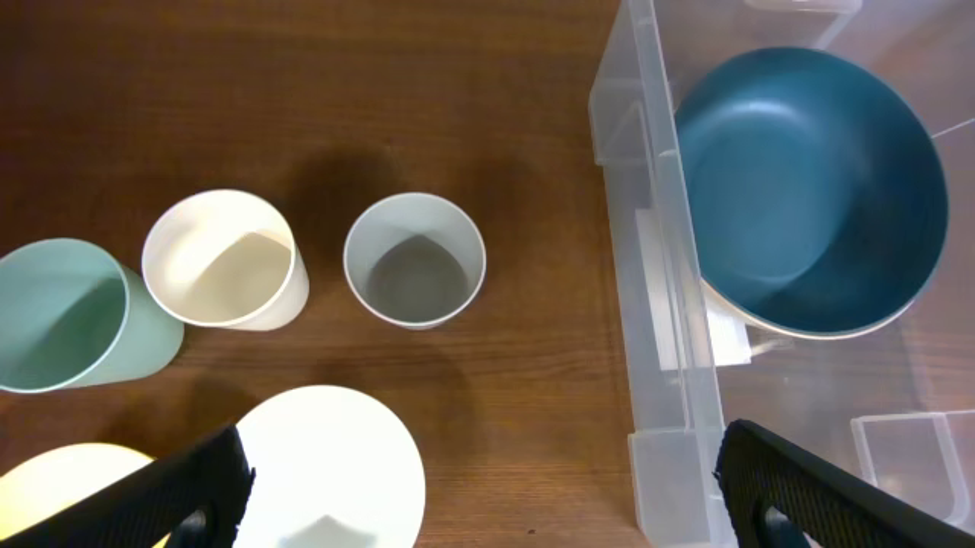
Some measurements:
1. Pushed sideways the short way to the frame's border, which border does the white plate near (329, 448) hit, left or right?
left
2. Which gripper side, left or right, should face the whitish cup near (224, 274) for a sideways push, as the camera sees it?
left
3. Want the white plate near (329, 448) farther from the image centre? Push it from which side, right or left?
right
